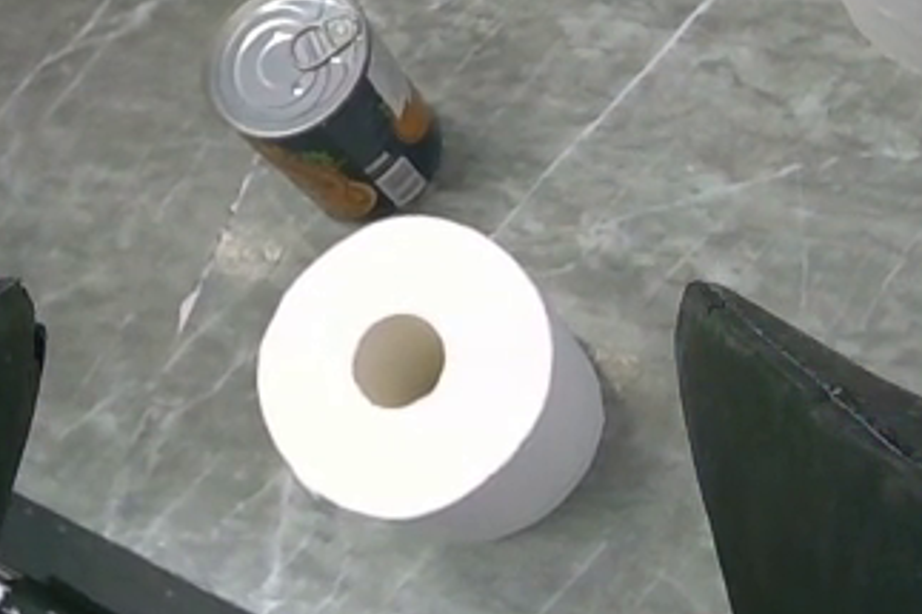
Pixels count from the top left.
Relative to the gripper, how far over to the left or right is the white paper towel roll at [432, 404] (mm)? Roughly is fine. Format: JSON Positive means right. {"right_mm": 18}
What left-right shift would put the TCP in line with the tin can at [304, 78] (mm)? Roughly is fine. Format: JSON Use signs: + is right. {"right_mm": -33}
After a 200 mm push forward along its pointing axis, is the end effector still shy of the white paper towel roll at [432, 404]? Format: JSON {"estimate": false}
how much further does the gripper need to advance to be level with the tin can at [304, 78]
Give it in mm. Roughly is fine. Format: JSON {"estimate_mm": 242}
